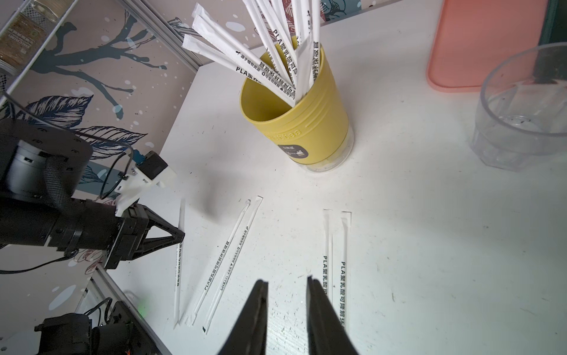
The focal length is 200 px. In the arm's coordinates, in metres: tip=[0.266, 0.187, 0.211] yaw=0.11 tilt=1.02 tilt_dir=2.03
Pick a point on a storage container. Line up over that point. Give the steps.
Storage container: pixel (303, 123)
Spot straight below the gripper: (361, 285)
Offset right in the picture ≈ -0.015 m
Offset up in the picture ≈ 0.151 m
Picture right, in the arm's axes = (cos(yaw), sin(yaw)) = (cos(0.11), sin(0.11)) = (0.994, 0.110)
Picture up, in the arm's axes = (-sin(yaw), cos(yaw)) = (-0.110, 0.994)
Move = offset right · picture right + offset up · picture up = -0.015 · (0.994, 0.110) + 0.151 · (-0.110, 0.994) = (-0.032, 0.148) m
New position = tip + move = (0.266, 0.187) + (-0.032, 0.148) = (0.234, 0.335) m
Length of the move = √((-0.032)² + 0.148²) = 0.151 m
Lined up before moving (within 0.02 m)? 0.151 ≥ 0.02, so no
